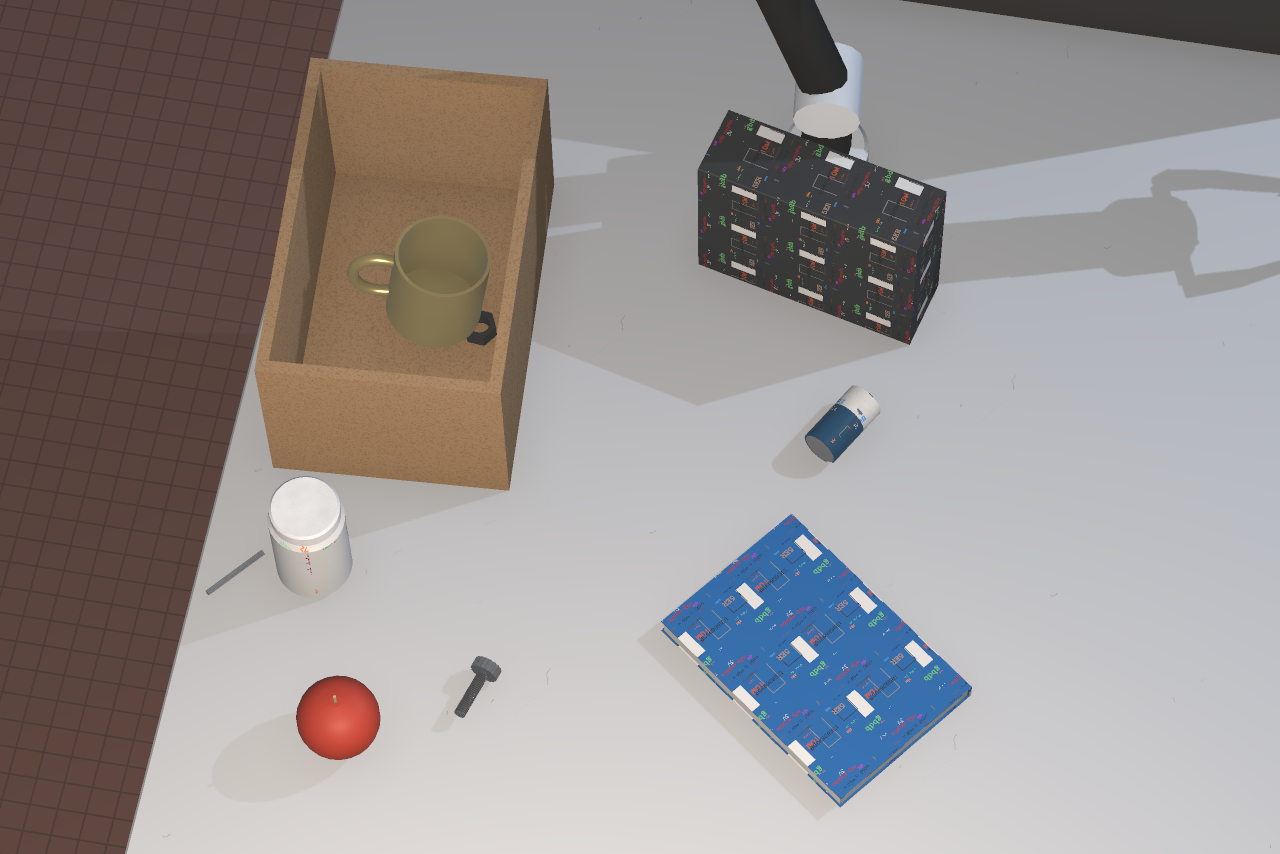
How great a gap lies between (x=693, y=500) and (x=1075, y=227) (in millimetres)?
421

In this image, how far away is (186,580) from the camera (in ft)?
14.975

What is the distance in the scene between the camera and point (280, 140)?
15.785ft

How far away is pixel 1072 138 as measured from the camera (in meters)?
3.860

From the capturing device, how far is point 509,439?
3.666 meters

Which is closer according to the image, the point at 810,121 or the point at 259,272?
the point at 810,121

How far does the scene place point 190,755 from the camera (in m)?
3.599

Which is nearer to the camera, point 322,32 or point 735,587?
point 735,587

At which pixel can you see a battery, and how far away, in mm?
[842,424], 3695 mm

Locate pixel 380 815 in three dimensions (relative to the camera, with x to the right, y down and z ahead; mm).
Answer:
(-209, 313, 3571)

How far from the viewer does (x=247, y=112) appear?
15.842 feet

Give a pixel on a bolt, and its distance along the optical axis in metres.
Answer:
(482, 675), 3.611 metres

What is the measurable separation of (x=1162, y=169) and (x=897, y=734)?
0.594m

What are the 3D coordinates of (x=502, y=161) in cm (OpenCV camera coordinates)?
(-11.8, -22.8, 380.2)

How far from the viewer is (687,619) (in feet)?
11.909

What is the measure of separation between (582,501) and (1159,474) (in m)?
0.482

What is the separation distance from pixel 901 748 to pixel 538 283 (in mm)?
526

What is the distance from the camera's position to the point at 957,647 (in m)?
3.633
